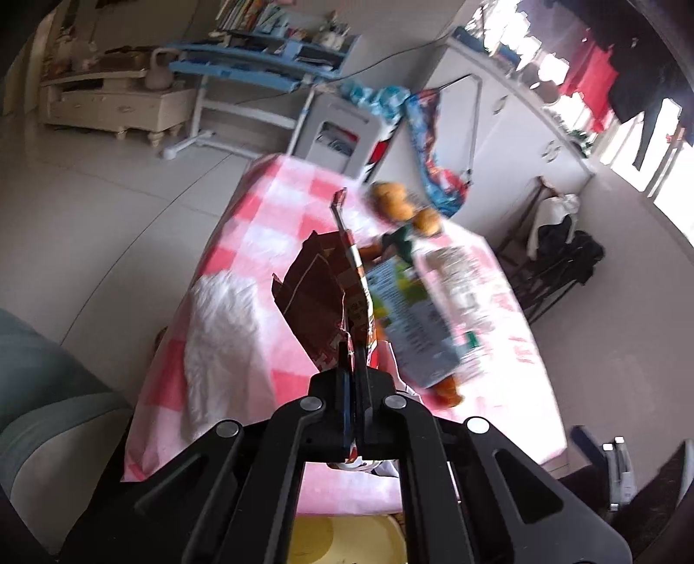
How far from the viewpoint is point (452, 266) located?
0.826 feet

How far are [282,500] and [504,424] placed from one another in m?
0.303

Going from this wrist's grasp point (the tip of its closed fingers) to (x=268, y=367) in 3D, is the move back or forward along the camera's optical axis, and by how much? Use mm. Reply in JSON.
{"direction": "forward", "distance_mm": 60}

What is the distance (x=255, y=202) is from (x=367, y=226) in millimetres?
164

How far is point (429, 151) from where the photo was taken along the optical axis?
1109 millimetres

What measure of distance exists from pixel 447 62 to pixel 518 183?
769 mm

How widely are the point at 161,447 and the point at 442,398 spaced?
0.245 metres

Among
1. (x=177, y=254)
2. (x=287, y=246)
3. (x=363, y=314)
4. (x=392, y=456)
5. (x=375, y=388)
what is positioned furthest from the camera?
(x=177, y=254)

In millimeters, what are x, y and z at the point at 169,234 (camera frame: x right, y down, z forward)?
(-588, -158, 745)

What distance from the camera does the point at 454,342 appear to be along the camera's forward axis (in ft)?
0.700

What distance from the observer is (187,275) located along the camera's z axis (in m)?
0.692

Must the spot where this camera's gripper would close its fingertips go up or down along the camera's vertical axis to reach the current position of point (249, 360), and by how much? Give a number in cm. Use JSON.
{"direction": "down", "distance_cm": 2.4}

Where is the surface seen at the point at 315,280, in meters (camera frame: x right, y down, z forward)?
(-0.014, -0.001, 0.128)

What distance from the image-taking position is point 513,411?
0.256m

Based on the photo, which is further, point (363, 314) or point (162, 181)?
point (162, 181)

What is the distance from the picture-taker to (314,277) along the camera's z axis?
5.09 inches

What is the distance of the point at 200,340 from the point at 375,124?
114.3cm

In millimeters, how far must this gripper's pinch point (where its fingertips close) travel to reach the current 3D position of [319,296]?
31

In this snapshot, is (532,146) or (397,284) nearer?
(397,284)

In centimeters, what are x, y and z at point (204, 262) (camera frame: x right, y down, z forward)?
(-13.4, -1.9, 23.0)

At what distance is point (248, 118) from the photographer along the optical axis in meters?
1.222

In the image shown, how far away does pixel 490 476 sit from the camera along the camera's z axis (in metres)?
0.042

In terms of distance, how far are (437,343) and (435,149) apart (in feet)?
3.961

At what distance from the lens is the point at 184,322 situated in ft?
0.597

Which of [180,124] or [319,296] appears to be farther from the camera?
[180,124]

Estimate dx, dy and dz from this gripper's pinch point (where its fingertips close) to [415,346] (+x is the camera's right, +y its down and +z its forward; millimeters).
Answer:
(62, 22, 96)

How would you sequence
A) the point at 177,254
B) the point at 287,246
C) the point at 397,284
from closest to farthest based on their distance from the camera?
the point at 397,284, the point at 287,246, the point at 177,254
